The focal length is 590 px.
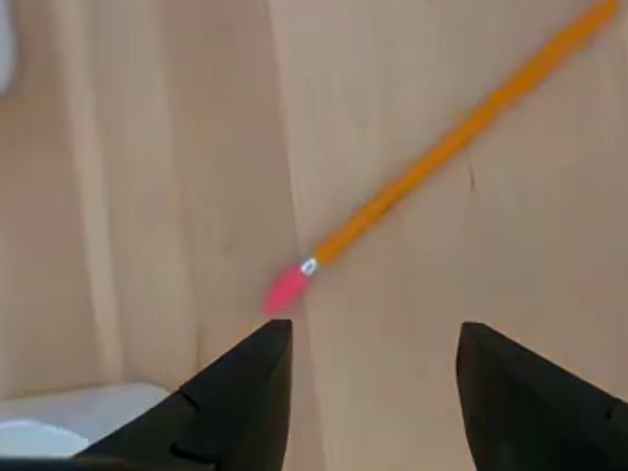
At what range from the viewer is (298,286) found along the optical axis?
0.246 metres

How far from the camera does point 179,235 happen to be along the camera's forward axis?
0.255 metres

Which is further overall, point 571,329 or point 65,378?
point 65,378

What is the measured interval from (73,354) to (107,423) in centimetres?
7.3

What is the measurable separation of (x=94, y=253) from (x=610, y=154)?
22.2 cm

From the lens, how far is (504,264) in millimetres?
240

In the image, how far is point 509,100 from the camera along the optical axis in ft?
0.780

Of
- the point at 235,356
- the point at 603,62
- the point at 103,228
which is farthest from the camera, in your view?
the point at 103,228

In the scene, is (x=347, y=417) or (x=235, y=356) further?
(x=347, y=417)

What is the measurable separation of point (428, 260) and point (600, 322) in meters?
0.074

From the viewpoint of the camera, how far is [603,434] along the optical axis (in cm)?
6.3

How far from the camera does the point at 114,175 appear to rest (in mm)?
258

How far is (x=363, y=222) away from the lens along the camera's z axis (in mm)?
242

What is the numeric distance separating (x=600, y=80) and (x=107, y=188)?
8.35 inches

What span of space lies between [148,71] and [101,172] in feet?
0.160

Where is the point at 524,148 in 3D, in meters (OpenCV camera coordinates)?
(0.086, -0.035, 0.238)

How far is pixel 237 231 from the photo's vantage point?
0.252 metres

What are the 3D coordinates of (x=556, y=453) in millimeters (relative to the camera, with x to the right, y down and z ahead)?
(29, 26, 68)

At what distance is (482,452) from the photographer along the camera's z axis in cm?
9.2

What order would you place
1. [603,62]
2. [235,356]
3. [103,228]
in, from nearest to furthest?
1. [235,356]
2. [603,62]
3. [103,228]

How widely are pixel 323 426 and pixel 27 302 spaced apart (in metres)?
0.143

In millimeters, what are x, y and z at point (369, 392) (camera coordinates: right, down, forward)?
(23, 67, 247)
